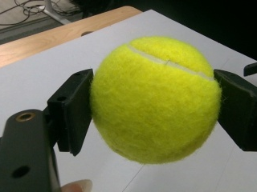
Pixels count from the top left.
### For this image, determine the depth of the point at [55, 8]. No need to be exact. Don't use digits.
Two thousand thirteen millimetres.

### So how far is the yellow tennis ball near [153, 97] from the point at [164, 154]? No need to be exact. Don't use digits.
Twenty-nine millimetres.

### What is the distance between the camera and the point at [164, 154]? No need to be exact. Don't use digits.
Eighty-two millimetres.

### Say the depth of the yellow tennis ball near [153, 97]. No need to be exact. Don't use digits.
Seventy-four millimetres.

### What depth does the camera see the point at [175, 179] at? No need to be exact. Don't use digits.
Two hundred twenty-five millimetres.

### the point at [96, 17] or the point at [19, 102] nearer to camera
The point at [19, 102].

